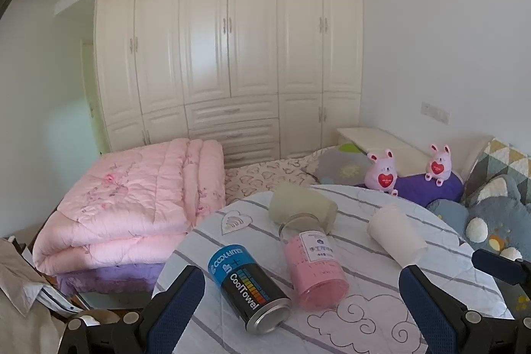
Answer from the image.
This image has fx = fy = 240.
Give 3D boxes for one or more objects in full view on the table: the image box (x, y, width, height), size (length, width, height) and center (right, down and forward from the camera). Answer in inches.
black and blue can: [208, 245, 83, 89], [4.3, 2.1, 2.3], [-1.0, 5.5, 10.3] in
pink jar: [279, 213, 70, 98], [4.9, 2.4, 2.4], [2.2, 4.5, 11.7] in

